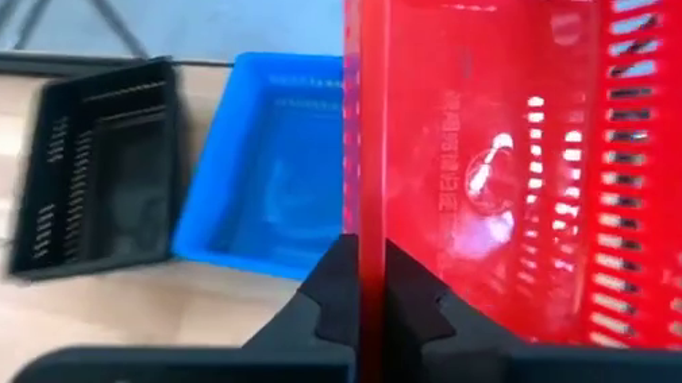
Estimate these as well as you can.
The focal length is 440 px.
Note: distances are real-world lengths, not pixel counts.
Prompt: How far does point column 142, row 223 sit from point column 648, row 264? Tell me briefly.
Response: Approximately 33.4 centimeters.

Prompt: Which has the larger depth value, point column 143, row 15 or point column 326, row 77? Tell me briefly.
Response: My answer is point column 143, row 15.

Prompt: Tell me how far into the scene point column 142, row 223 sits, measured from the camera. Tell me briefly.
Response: About 35.2 centimeters from the camera.

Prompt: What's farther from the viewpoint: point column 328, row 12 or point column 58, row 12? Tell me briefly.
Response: Point column 58, row 12 is farther.

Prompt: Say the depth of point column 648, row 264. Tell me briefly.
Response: It's roughly 19.0 centimeters from the lens.

